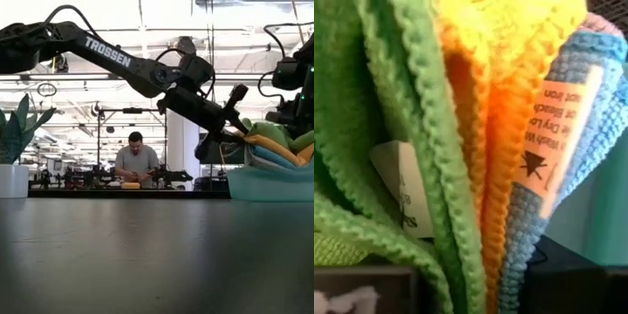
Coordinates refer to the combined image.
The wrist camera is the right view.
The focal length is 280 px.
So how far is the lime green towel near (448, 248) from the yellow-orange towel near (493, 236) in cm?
1.1 centimeters
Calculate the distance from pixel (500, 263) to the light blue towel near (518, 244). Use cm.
0.6 centimeters
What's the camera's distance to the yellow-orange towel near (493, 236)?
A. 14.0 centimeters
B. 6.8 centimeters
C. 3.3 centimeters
B. 6.8 centimeters
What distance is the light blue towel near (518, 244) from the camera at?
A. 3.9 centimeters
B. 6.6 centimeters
B. 6.6 centimeters
